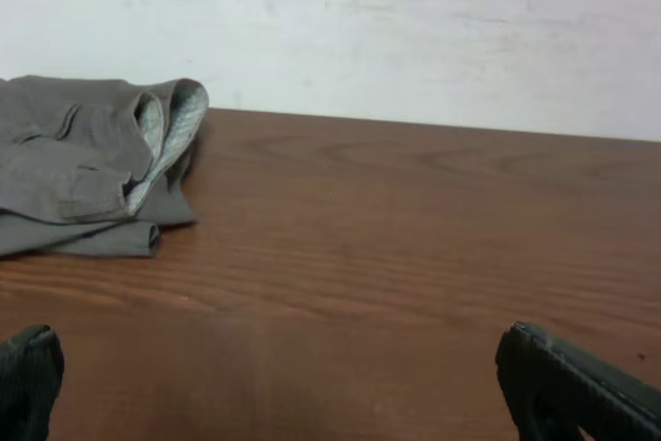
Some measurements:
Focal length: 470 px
Measured along the approach axis, the fingertips are short of the cloth seen at (39,166) by 25.4 cm.
For the fingers to line up with the cloth seen at (39,166), the hand should shift 18.7 cm to the left.
